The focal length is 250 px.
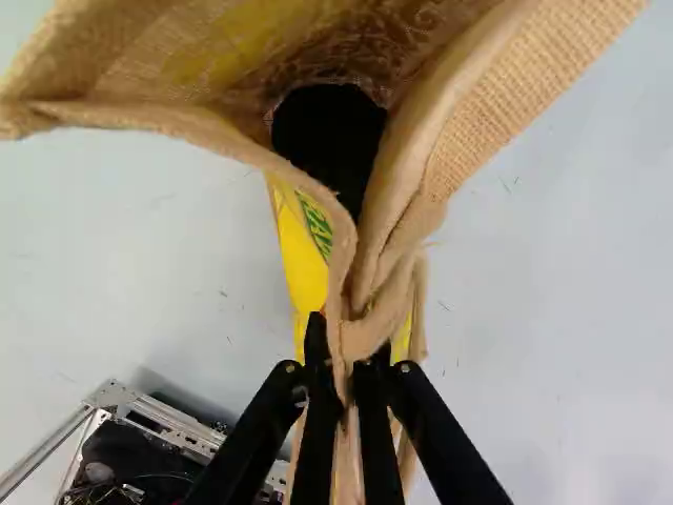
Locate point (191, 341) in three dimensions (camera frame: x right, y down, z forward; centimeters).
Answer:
(-30.9, 15.8, 49.9)

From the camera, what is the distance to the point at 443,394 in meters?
0.549

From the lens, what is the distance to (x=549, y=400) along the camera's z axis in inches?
22.30

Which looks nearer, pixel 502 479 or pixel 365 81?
pixel 365 81

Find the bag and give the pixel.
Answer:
[394,246]

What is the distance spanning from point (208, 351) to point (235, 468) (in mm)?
500

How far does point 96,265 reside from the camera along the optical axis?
451 mm

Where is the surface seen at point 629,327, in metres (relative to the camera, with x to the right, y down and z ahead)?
(0.608, 0.141, 0.522)

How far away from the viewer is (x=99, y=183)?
1.358ft

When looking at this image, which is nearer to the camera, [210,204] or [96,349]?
[210,204]

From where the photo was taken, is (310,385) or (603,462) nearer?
(310,385)

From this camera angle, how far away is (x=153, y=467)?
1.373 feet

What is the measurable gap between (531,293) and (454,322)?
6.27 inches

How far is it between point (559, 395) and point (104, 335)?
984mm

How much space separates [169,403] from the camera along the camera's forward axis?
0.535 meters

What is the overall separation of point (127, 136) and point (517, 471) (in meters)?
1.105

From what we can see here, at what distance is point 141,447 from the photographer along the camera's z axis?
0.426m

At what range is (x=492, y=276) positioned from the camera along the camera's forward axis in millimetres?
480
